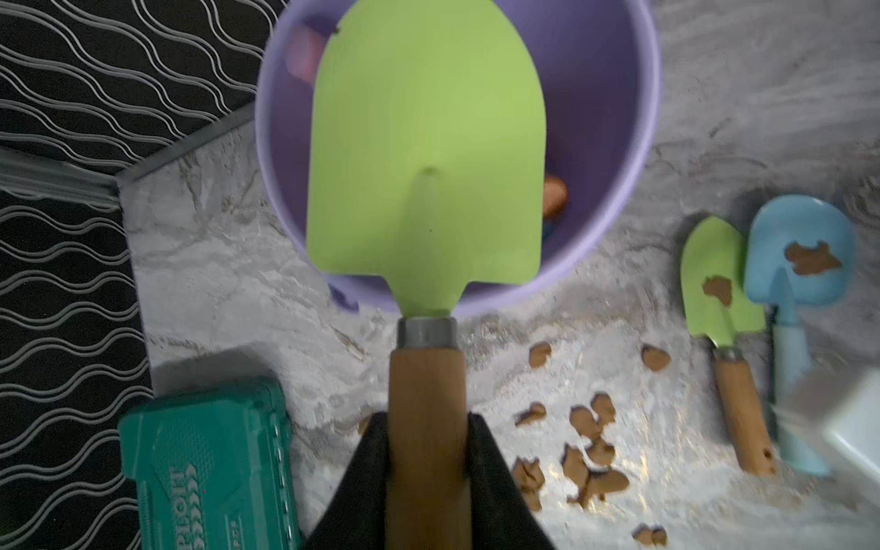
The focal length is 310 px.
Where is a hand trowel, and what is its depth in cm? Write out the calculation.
Pixel: (426, 165)
Endpoints: (319, 268), (531, 278)
Size in the image = √((531 - 319)² + (278 - 268)²) = 212 px
True size ≈ 6.4 cm
Distance from the camera = focal length × true size / size in the image = 310 × 6.4 / 212 = 9.4 cm
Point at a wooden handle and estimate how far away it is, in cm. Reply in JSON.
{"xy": [429, 487], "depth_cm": 6.8}
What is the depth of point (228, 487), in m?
0.313
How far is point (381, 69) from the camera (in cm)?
9.3
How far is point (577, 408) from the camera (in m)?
0.293
